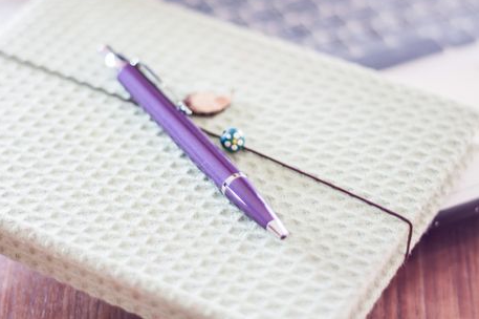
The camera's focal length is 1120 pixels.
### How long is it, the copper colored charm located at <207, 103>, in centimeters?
2.1

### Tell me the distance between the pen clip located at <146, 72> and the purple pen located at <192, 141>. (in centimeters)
5.9

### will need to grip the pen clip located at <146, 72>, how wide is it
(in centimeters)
0.5

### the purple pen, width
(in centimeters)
1.1

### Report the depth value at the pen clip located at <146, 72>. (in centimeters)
54.2

